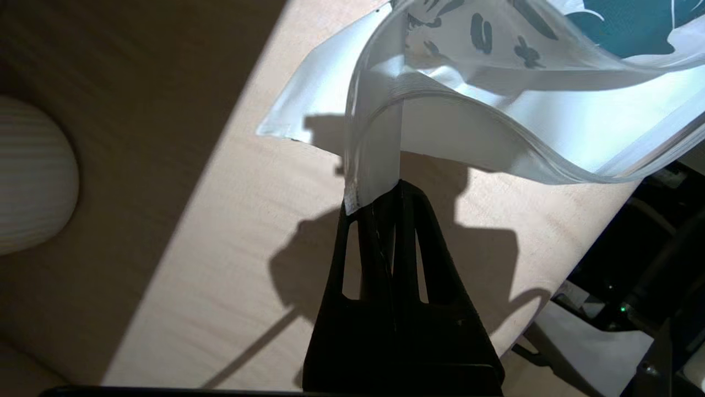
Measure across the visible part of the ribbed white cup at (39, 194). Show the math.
Physical size ≈ 7.5 cm
Endpoints: (39, 110), (39, 242)
Apparent size = 242 − 110 = 132 px
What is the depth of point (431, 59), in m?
0.158
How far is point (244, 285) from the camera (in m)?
0.206
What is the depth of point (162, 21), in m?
0.191
